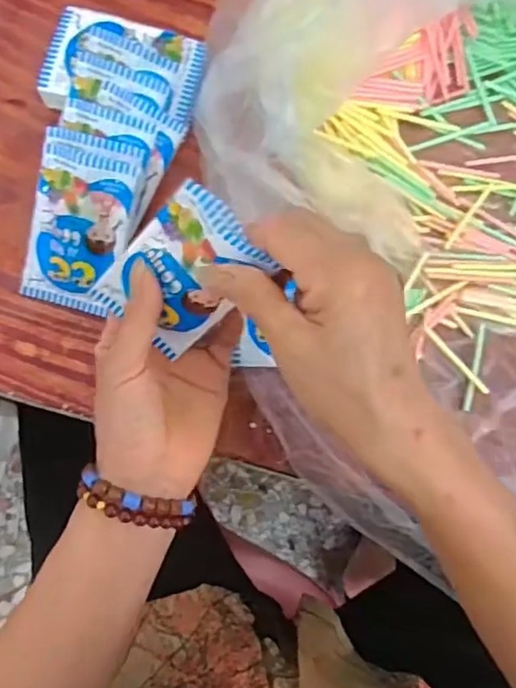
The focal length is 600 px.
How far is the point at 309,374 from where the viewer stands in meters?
0.279

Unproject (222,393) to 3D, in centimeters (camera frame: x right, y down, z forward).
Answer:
(-2.3, 3.0, 36.8)

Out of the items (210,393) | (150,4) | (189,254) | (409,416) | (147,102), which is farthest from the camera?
(150,4)

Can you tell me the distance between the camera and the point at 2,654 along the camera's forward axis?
0.312 meters

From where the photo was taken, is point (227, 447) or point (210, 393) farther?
point (227, 447)

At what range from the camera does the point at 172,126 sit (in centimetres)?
40.5

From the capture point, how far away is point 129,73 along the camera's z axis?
39.8 cm

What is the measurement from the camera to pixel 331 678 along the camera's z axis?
1.360 ft

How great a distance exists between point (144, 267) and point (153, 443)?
95 mm

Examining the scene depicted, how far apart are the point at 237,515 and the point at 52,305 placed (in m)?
0.683

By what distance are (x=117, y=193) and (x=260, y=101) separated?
4.16 inches

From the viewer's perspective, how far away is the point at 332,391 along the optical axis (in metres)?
0.275

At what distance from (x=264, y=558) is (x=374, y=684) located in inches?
7.45

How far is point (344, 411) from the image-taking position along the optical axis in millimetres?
276

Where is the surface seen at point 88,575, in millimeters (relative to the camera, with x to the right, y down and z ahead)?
(-90, 122, 309)

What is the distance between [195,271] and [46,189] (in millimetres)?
147

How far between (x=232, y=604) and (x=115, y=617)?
0.166 m

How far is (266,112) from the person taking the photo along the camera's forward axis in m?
0.365

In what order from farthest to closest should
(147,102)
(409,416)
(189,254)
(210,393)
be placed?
(147,102) → (210,393) → (189,254) → (409,416)

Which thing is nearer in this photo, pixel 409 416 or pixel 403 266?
pixel 409 416

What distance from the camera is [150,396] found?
1.065 ft

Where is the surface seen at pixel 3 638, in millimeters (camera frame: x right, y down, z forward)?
(-140, 163, 317)
